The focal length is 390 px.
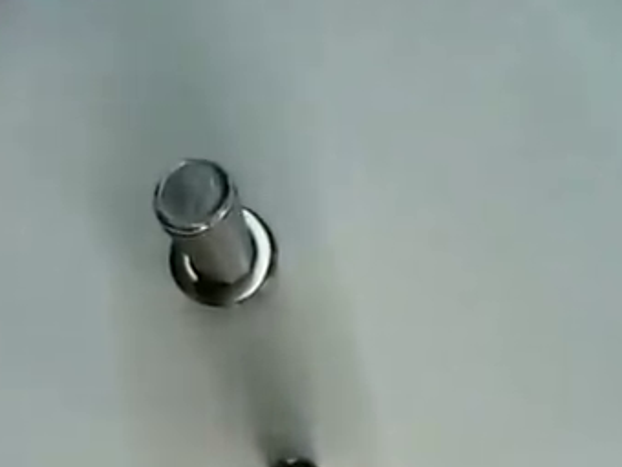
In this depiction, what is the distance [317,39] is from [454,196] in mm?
105

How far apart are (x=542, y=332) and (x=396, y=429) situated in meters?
0.078

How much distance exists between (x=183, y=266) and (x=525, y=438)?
151 millimetres

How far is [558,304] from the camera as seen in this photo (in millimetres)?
149

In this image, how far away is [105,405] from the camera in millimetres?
121

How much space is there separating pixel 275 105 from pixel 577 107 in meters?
0.185

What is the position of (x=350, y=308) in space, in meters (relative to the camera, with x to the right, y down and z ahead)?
(0.015, 0.027, 0.140)

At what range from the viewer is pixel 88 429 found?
0.117 metres

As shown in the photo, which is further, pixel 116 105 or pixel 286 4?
pixel 286 4

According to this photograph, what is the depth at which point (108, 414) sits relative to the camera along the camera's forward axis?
120 mm

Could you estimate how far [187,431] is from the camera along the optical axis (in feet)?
0.396

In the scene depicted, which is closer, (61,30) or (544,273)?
(544,273)

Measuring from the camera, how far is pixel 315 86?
6.87 inches

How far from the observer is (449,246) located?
15.2 centimetres

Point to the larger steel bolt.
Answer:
(213,238)

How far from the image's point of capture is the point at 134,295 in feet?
0.446

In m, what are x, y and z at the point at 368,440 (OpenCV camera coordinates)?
(0.022, 0.073, 0.124)

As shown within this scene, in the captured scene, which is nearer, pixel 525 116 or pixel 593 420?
pixel 593 420
